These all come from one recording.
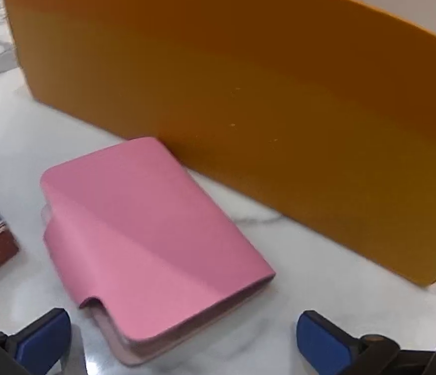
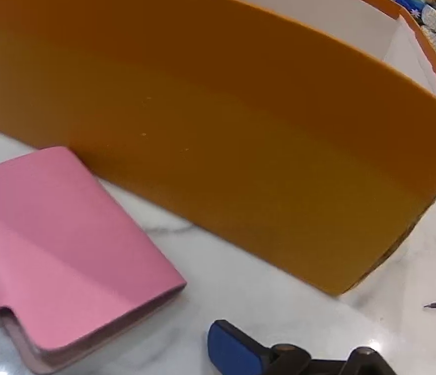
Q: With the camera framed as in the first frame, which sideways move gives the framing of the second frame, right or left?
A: Right.
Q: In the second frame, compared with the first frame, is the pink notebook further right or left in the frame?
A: Left.
